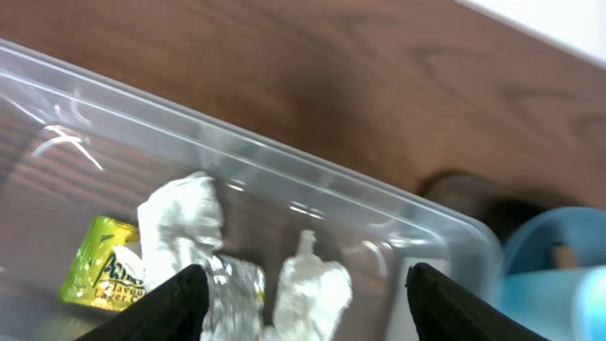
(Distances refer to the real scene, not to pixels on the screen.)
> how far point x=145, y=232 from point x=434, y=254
The straight-line distance between point x=145, y=232 and point x=434, y=254 is 7.5 in.
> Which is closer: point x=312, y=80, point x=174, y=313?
Between point x=174, y=313 and point x=312, y=80, the nearer to the camera turns out to be point x=174, y=313.
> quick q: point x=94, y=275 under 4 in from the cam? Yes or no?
no
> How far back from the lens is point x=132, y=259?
From the lens, point x=132, y=259 is about 8.0 in away.
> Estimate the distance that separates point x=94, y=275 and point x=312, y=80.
Between point x=94, y=275 and point x=312, y=80, the distance is 9.1 in.
